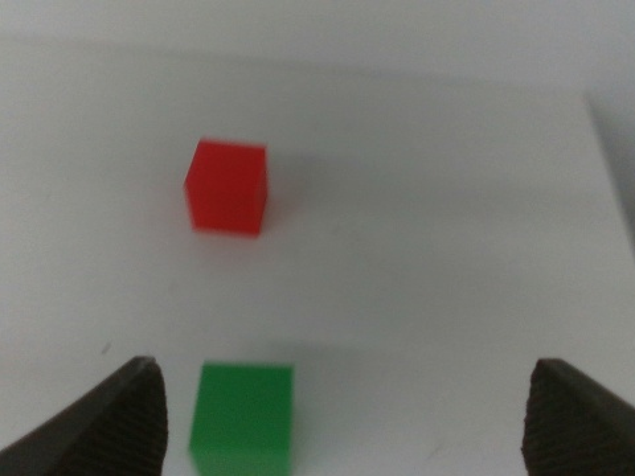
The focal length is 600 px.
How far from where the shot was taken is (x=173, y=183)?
46.1 centimetres

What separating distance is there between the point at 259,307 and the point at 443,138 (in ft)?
0.760

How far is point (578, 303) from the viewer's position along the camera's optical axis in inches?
16.63

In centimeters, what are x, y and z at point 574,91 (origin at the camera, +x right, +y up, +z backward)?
(24.4, 13.9, -57.1)

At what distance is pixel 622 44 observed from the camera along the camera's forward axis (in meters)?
0.551

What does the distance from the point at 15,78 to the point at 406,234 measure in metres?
0.356

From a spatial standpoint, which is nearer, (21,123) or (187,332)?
(187,332)

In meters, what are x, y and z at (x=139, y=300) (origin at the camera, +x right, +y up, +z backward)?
(-0.118, -0.042, -0.397)

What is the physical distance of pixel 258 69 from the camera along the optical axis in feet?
1.804

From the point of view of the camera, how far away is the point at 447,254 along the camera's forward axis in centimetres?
44.1

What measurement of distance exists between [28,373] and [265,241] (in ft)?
0.568

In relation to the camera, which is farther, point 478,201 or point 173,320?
point 478,201

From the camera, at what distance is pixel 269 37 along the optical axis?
1.860 feet

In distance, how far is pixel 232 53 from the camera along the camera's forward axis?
1.865ft

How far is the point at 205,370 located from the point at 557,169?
1.137 feet

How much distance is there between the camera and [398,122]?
1.728ft

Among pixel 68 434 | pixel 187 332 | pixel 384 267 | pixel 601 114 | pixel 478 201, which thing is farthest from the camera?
pixel 601 114
